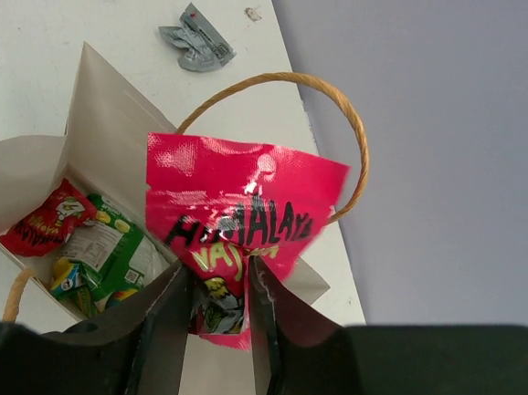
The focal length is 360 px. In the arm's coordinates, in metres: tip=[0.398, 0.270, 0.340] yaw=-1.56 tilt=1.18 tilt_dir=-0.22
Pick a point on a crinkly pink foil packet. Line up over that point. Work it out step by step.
Crinkly pink foil packet: pixel (240, 214)
Where the gripper would land: (220, 264)
Error right in the picture ~ -0.006 m, after correcting for the viewing angle (in raw pixels, the point is right of the landing spot)
Error up in the picture ~ 0.014 m
Picture right, in the arm's axes = (cos(yaw), sin(yaw)) = (cos(-1.56), sin(-1.56)) = (0.011, -1.000)
Picture up, in the arm's axes = (-sin(yaw), cos(yaw)) = (1.000, 0.011)
Move = error right * picture right + error up * picture up = -0.006 * (0.011, -1.000) + 0.014 * (1.000, 0.011) = (0.014, 0.006) m
Goal = tip + move = (0.398, 0.270) + (0.014, 0.006) = (0.412, 0.276) m
Distance to move = sqrt(0.014**2 + 0.006**2) = 0.015 m
Lined up before moving (within 0.02 m)? 0.015 < 0.02, so yes
